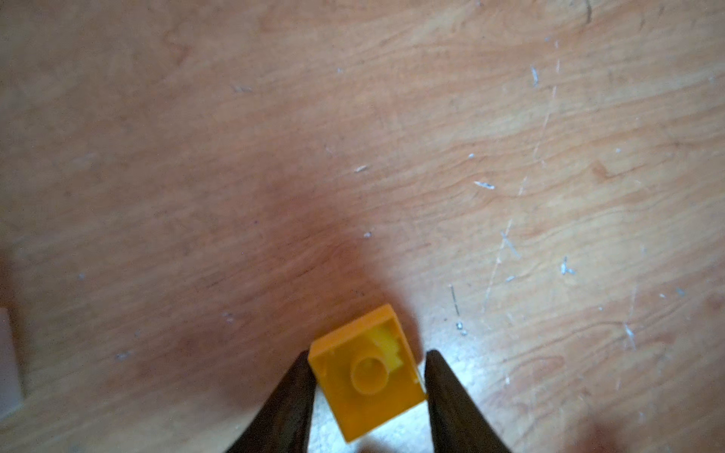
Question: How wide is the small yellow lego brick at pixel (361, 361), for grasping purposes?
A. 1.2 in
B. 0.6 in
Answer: A

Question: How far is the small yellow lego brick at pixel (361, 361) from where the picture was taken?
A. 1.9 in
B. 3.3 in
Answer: B

